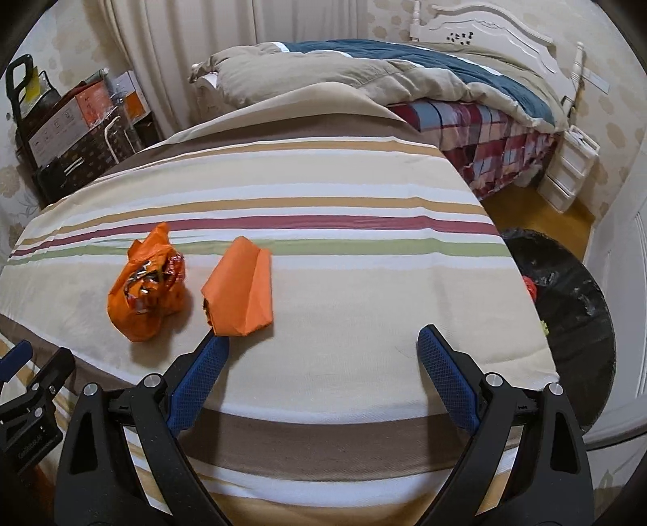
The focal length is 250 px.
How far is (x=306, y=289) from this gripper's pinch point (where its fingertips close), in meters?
0.024

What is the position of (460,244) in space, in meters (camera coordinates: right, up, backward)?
(0.090, 0.011, -0.148)

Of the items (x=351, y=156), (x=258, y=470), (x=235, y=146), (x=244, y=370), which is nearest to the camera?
(x=258, y=470)

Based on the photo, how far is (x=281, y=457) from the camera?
0.271 ft

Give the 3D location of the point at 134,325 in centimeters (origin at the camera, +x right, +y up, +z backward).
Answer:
(-9.3, -3.2, -9.3)

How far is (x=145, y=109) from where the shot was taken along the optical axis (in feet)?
3.476

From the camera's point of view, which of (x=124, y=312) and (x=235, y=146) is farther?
(x=235, y=146)

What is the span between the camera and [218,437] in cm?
8.7

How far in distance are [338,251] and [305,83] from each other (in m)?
0.300

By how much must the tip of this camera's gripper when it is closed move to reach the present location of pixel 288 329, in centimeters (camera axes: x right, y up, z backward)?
(-1.9, 0.2, 0.8)

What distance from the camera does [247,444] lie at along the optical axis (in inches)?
3.38

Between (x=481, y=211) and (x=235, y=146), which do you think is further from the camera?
(x=235, y=146)

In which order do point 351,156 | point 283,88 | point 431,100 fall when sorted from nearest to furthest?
point 351,156 < point 283,88 < point 431,100

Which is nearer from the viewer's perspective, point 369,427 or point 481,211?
point 369,427

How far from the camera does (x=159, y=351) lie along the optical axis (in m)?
0.112

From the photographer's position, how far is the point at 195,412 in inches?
2.80

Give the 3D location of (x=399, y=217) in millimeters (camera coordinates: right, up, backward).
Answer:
(52, 30, -165)

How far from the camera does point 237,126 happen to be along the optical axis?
24.8 centimetres

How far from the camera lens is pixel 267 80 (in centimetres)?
34.3

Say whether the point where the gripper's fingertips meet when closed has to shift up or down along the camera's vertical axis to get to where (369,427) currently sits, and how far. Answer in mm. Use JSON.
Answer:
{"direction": "down", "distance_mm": 36}

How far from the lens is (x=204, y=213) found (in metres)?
0.177

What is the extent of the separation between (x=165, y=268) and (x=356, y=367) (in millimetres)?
106

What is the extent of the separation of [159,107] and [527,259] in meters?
2.021

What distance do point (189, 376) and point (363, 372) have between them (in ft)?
0.246

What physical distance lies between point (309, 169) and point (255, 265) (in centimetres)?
10.9

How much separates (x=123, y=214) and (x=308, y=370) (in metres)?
0.232

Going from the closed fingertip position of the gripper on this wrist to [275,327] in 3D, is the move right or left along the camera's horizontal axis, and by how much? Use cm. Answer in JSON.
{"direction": "left", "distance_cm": 2.6}
